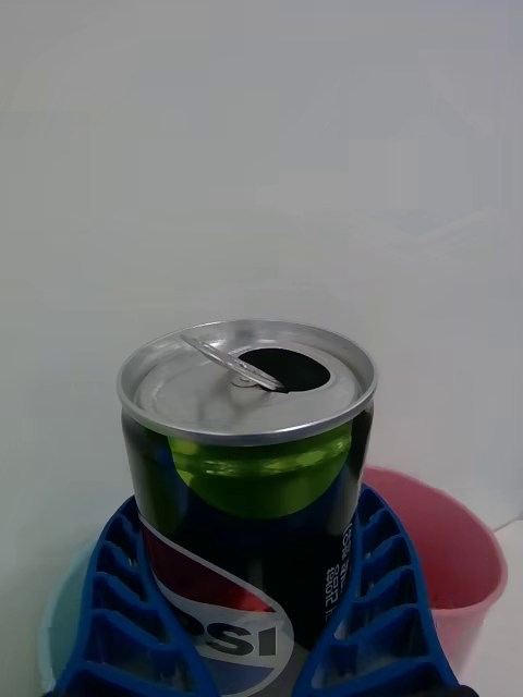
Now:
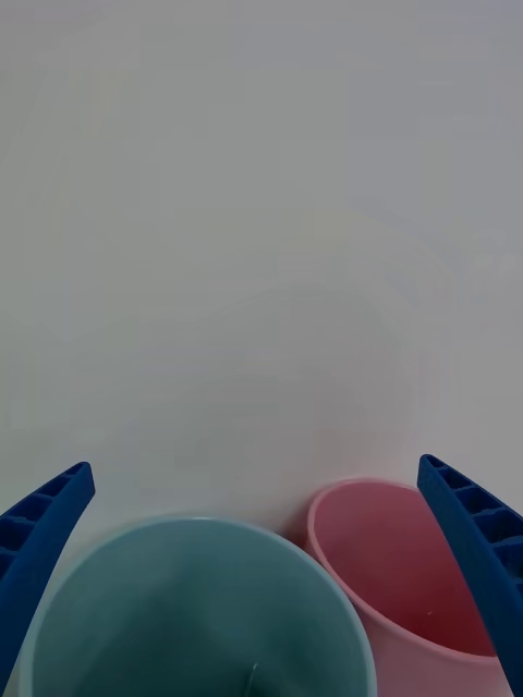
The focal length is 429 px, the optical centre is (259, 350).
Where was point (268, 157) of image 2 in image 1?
[226, 185]
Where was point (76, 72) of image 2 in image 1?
[46, 129]
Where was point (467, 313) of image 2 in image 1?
[426, 305]
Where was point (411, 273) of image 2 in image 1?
[368, 275]
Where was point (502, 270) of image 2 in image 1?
[455, 263]
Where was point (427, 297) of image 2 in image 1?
[386, 295]
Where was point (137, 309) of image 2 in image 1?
[118, 331]
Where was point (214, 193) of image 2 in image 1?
[179, 221]
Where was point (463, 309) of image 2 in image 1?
[421, 302]
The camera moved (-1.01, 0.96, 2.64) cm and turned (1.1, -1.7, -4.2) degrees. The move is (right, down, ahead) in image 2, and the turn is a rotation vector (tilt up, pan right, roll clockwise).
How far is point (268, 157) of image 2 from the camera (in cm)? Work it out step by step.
Match in image 1: (226, 185)
Lens distortion: small
With the camera's turn undone = (226, 185) rotated by (-1.1, 1.7, 4.2) degrees = (251, 193)
Shift in y = 193 − 157 = 36 px
Pixels from centre = 193 − 350 = -157 px
Depth = (focal length × move down − pixels from centre × move ahead) / shift = (429 × 0.96 − (-157) × 2.64) / 36 = (411.84 − (-414.48)) / 36 = 826.32 / 36 = 23.0 cm
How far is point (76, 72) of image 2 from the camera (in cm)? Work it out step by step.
Match in image 1: (46, 129)
Lens distortion: small
With the camera's turn undone = (46, 129) rotated by (-1.1, 1.7, 4.2) degrees = (80, 128)
Shift in y = 128 − 72 = 56 px
Pixels from centre = 128 − 350 = -222 px
Depth = (focal length × move down − pixels from centre × move ahead) / shift = (429 × 0.96 − (-222) × 2.64) / 56 = (411.84 − (-586.08)) / 56 = 997.92 / 56 = 17.8 cm
